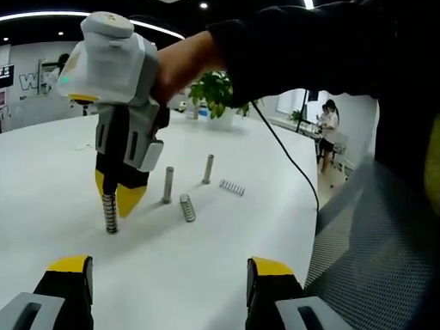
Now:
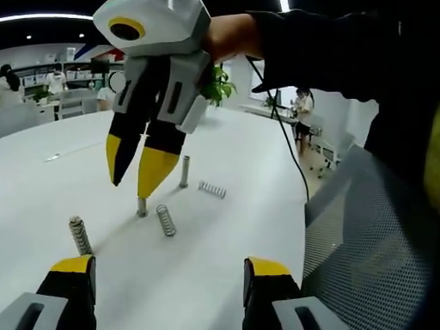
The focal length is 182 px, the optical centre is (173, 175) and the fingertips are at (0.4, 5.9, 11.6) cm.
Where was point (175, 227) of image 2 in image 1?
[195, 215]
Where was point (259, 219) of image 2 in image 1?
[273, 219]
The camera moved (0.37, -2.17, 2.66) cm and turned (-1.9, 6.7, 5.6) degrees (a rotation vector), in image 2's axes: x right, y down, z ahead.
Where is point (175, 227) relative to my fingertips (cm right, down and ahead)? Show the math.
In image 1: (195, 215)
Lens distortion: small
Without the rotation = (195, 215) rotated by (1.9, -6.7, -5.6) degrees = (177, 207)
Parallax in y = 207 - 227 = -20 px
Pixels from centre = 207 - 175 = 32 px
Depth = (focal length * move down - pixels from centre * move ahead) / parallax = (182 * (-2.17) - 32 * 2.66) / (-20) = (-394.94 - 85.12) / (-20) = -480.06 / (-20) = 24.0 cm
Right of the camera = (x - centre x) * depth / focal length = (175 - 173) * 24.0 / 182 = 0.3 cm
Down from the camera = (y - centre y) * depth / focal length = (227 - 175) * 24.0 / 182 = 6.9 cm
Offset = (right, down, depth) - fingertips = (0.3, 6.9, 24.0) - (0.4, 5.9, 11.6) = (-0.1, 1.0, 12.4) cm
Between the fingers? no
